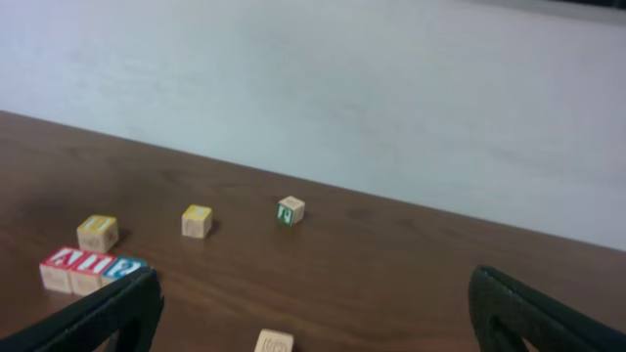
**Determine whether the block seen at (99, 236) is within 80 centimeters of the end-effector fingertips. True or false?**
true

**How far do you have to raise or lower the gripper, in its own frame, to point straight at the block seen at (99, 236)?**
down: 13.8 centimeters

